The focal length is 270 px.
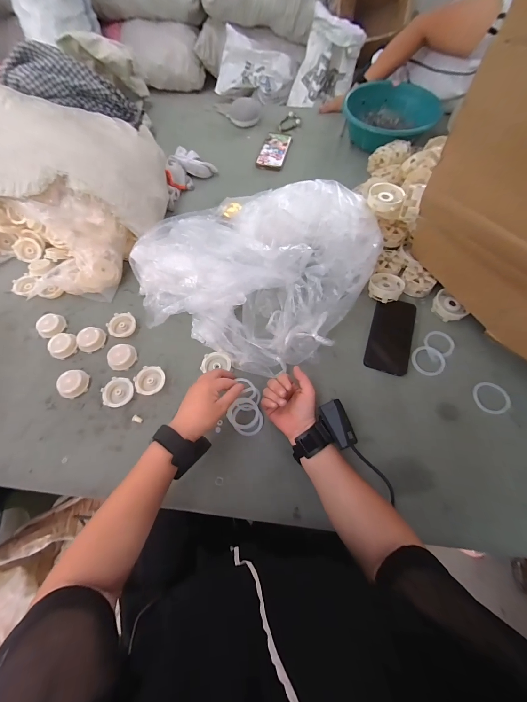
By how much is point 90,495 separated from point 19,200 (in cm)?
62.3

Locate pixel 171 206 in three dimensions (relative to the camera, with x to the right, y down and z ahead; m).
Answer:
(-0.240, -0.375, 0.704)

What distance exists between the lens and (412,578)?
0.290 m

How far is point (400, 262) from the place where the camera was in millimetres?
596

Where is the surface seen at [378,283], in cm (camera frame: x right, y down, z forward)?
(23.9, -14.2, 56.4)

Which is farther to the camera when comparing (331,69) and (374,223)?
(331,69)

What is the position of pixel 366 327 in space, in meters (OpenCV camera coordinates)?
(0.209, -0.047, 0.549)

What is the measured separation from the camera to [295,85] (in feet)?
5.490

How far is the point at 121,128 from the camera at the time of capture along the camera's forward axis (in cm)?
62.6

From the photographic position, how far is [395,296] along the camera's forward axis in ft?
1.798

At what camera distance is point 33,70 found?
676 mm

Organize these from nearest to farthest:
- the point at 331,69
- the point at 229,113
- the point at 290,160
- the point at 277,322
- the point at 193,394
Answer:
the point at 193,394, the point at 277,322, the point at 290,160, the point at 229,113, the point at 331,69

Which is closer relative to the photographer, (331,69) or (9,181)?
(9,181)

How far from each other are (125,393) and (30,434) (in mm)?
179

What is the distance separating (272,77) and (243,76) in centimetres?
29.5

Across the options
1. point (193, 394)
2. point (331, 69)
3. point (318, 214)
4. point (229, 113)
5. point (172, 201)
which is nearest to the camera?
point (193, 394)

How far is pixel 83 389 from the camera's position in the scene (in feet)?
1.675

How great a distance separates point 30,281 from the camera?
612mm

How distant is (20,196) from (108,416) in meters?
0.515

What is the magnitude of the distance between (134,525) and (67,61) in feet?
3.513

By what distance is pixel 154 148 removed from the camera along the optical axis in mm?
657

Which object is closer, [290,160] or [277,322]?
[277,322]

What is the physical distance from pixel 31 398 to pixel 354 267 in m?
0.679
